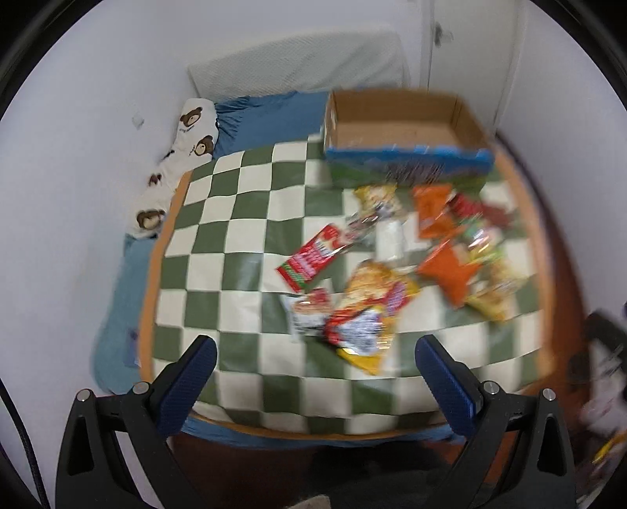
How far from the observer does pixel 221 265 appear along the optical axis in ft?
1.358

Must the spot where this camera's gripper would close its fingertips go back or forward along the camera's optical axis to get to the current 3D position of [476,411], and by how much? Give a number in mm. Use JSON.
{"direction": "back", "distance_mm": 71}

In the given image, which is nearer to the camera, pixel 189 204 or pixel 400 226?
pixel 400 226

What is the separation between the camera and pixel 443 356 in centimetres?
9.3

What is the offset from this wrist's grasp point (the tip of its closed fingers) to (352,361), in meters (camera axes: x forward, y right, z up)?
(0.185, 0.053, -0.098)

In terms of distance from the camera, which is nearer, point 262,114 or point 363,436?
point 363,436

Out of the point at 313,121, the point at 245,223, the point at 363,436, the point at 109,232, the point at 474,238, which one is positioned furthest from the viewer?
the point at 313,121

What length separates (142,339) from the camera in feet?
1.213

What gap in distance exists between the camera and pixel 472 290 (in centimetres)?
31.8

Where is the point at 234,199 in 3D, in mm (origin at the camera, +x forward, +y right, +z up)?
(468, -168, 139)

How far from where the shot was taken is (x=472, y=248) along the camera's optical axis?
33.7 centimetres

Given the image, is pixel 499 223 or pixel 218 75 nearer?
pixel 499 223

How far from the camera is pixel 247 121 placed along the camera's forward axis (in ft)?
4.129

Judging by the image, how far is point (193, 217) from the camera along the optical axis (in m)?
0.469

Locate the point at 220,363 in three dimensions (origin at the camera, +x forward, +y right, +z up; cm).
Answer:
(34.6, -15.2, -15.7)

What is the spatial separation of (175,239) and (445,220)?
0.531 metres

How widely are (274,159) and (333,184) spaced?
172 millimetres

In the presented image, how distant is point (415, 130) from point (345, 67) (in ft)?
3.991

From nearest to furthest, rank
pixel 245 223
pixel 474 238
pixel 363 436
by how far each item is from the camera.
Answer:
1. pixel 363 436
2. pixel 474 238
3. pixel 245 223

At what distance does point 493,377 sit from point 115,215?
4.497 feet

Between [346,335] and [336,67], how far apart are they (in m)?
1.663

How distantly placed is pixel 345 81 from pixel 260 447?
1.863 m

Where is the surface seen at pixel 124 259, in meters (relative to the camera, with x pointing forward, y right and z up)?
(0.817, -0.837, 0.032)

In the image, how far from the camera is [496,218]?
1.176ft

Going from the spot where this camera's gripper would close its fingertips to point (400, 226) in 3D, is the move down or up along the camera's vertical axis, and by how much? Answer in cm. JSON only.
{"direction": "up", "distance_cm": 10.4}

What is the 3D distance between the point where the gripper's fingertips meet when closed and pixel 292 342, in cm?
23.8

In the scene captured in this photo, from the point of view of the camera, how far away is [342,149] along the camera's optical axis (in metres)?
0.336
